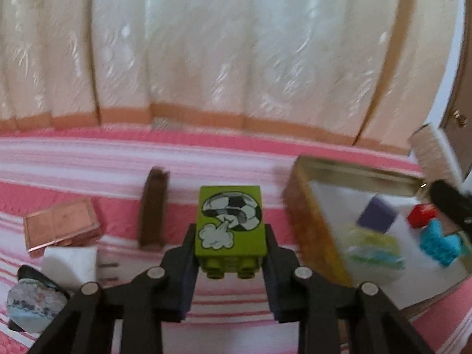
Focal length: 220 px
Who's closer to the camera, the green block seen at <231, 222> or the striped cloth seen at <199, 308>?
The green block is nearer.

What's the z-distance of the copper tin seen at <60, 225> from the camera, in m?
Looks like 0.149 m.

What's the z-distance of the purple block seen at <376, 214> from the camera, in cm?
It's about 21.2 cm away.

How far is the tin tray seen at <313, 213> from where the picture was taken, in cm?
Looks like 18.3 cm.

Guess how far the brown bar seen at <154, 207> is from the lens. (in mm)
198 mm, roughly.

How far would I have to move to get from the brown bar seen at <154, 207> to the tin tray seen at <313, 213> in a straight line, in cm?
Close to 14.4 cm.

